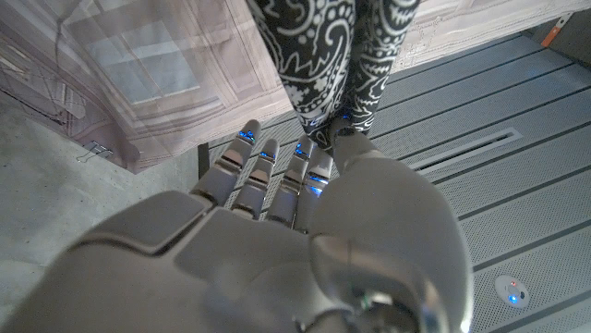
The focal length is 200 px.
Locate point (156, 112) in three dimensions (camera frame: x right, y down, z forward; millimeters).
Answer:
(-316, -125, 454)

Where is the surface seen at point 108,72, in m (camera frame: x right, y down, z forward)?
(-0.370, -0.181, 0.398)

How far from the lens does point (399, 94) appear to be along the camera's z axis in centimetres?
143.9

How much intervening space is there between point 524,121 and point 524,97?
0.186 metres

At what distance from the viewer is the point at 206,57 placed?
1.235 ft

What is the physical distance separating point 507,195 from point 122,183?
5.644 feet

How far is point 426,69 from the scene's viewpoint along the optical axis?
151.4 cm

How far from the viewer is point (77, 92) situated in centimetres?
42.3

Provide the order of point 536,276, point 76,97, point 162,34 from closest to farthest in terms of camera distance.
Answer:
point 162,34 < point 76,97 < point 536,276

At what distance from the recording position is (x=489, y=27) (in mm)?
501

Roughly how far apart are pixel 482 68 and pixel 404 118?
2.300 feet

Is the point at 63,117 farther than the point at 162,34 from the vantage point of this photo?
Yes

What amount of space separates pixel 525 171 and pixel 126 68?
1.686m

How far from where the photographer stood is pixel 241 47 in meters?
0.375

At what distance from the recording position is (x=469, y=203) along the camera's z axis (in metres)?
1.056

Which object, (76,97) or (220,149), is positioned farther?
(220,149)

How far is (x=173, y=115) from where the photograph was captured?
0.458m

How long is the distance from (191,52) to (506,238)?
4.566ft

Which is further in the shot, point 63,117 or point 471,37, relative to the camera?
point 471,37

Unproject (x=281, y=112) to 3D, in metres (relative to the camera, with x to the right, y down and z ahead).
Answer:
(-0.049, -0.150, 0.545)

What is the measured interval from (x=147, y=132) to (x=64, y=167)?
0.299m

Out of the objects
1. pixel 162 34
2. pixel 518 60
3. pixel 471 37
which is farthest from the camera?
pixel 518 60

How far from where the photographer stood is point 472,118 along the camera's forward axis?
4.181 feet
